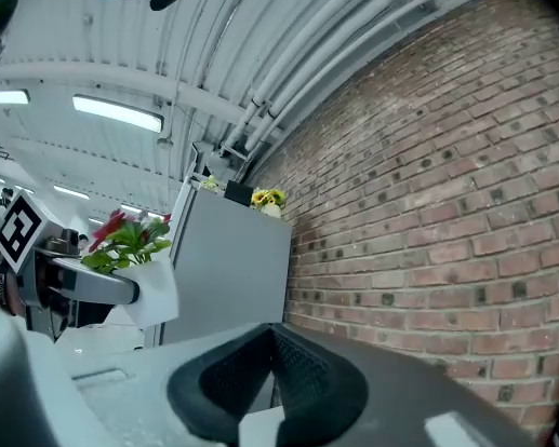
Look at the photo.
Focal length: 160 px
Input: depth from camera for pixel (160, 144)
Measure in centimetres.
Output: 154 cm
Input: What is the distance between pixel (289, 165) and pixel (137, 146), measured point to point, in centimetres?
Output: 258 cm
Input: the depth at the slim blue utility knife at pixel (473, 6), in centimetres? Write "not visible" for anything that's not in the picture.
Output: not visible
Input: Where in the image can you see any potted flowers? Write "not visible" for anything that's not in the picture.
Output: (123, 238)
